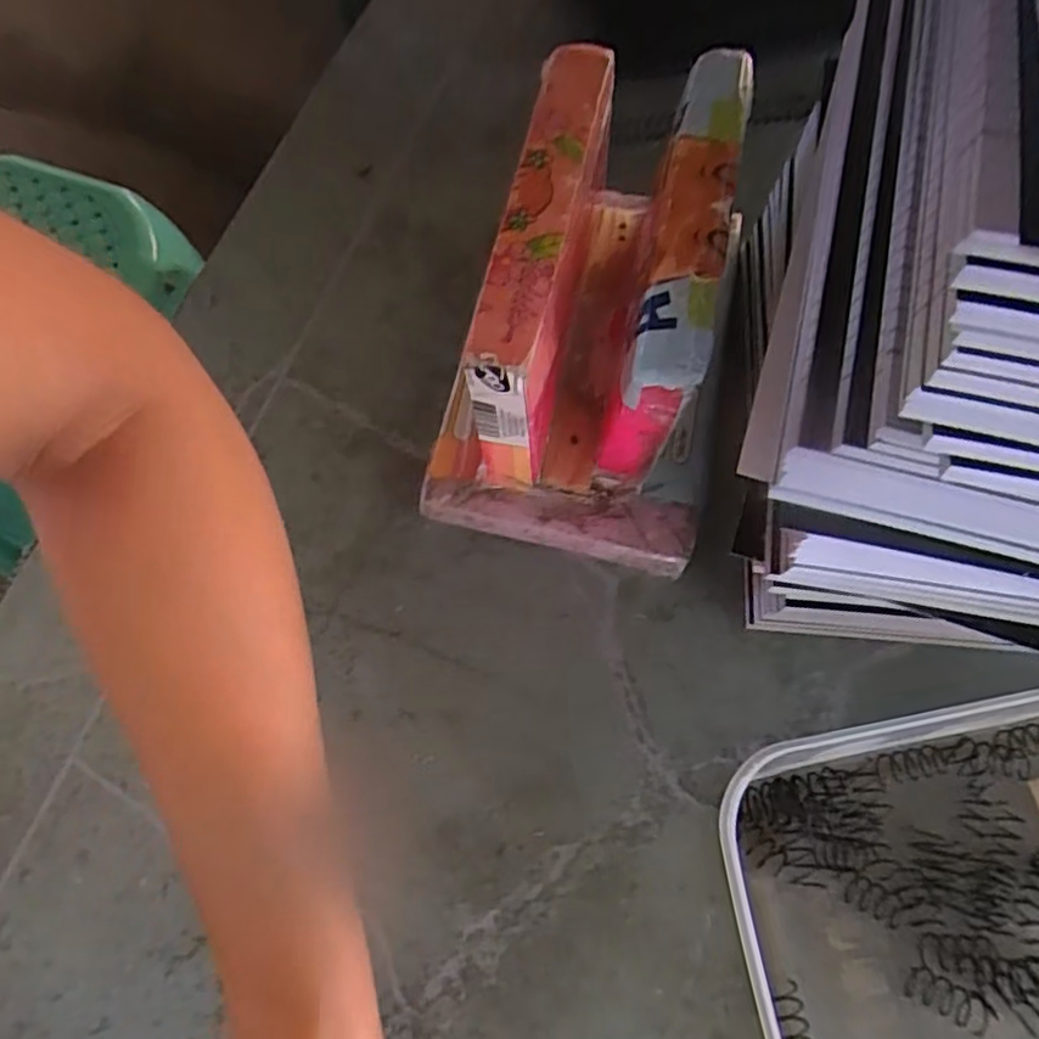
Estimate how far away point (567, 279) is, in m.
0.263
